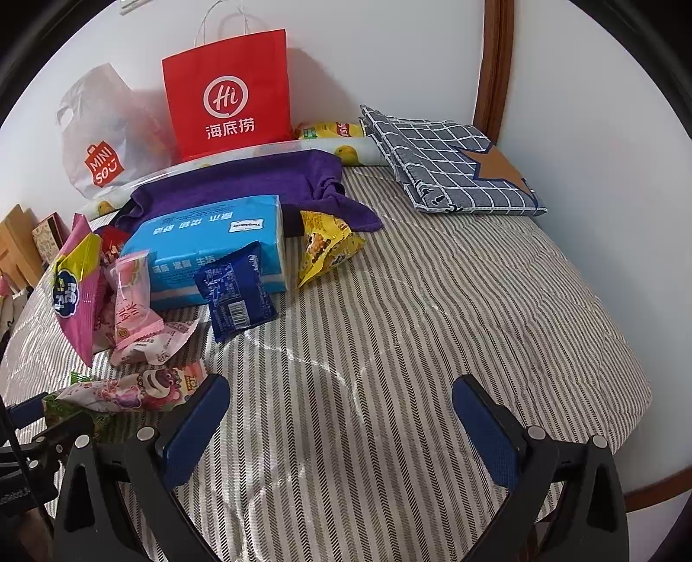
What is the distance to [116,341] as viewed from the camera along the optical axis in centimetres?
15.6

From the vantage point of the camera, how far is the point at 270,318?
0.20 metres

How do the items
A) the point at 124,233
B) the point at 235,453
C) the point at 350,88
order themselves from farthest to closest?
the point at 350,88
the point at 124,233
the point at 235,453

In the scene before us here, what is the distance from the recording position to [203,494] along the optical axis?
0.11 metres

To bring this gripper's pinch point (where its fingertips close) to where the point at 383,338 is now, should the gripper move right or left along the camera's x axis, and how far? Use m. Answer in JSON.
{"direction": "right", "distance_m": 0.029}

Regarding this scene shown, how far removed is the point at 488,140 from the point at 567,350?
470 mm

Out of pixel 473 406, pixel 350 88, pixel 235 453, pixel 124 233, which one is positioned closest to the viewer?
pixel 473 406

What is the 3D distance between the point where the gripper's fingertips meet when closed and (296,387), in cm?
5.2

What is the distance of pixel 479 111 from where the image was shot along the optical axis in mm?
473

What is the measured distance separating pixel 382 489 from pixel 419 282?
17.5 cm

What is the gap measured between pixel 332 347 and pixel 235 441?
94mm

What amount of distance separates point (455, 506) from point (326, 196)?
0.961 feet

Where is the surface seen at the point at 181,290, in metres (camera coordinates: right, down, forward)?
(-0.135, -0.008, 0.194)

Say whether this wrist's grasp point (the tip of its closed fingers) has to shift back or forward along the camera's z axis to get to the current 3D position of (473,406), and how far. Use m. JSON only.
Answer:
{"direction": "back", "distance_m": 0.044}

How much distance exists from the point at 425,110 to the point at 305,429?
2.210ft

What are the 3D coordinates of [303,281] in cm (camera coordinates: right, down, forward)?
(-3.2, -1.6, 22.1)

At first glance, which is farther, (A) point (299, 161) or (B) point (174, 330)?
(A) point (299, 161)

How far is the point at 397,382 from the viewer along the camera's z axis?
16.9cm

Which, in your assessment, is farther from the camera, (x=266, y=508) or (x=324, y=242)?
(x=324, y=242)

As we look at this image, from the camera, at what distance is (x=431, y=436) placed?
14.4 centimetres

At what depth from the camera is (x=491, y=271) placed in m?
0.25

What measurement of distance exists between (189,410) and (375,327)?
0.15 meters

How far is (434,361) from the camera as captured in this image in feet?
0.59

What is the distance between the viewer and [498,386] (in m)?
0.16

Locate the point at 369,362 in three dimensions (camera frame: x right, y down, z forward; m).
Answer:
(0.019, 0.042, 0.179)

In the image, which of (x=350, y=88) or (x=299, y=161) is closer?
(x=299, y=161)

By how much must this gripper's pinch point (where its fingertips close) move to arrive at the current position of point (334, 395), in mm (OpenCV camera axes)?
(-6, 25, 35)
